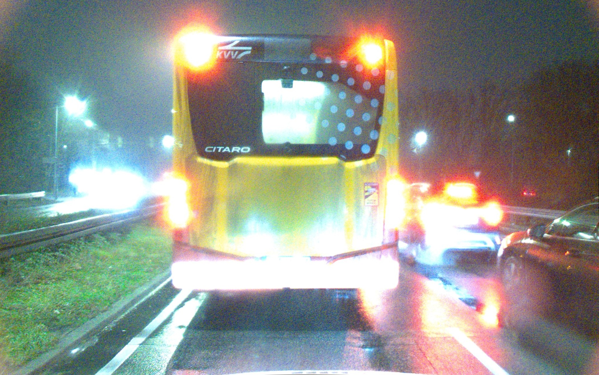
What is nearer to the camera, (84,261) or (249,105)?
(249,105)

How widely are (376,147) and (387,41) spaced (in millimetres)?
1072

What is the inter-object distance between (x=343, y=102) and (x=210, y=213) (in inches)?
70.8

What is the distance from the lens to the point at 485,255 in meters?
10.8

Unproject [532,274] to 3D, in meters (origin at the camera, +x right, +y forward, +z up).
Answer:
(2.81, 6.22, -1.06)

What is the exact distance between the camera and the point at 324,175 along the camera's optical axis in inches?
211

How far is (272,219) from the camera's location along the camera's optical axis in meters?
5.32

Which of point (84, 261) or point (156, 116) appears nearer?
point (156, 116)

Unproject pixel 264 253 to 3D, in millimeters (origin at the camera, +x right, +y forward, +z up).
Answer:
(-426, 5348, -702)

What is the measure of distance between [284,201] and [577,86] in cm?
3698

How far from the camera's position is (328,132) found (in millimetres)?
5390

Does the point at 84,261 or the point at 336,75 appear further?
the point at 84,261

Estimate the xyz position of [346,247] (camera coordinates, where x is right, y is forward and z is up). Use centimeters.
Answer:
(45, 538, -64)

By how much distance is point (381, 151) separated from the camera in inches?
213

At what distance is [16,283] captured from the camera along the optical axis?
20.3ft

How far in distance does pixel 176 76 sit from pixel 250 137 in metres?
1.02

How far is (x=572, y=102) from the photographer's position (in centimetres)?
3495

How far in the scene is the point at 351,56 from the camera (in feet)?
17.7

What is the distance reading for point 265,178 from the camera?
5.35 metres

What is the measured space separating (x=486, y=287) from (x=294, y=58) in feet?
15.5

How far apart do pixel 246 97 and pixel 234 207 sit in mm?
1121
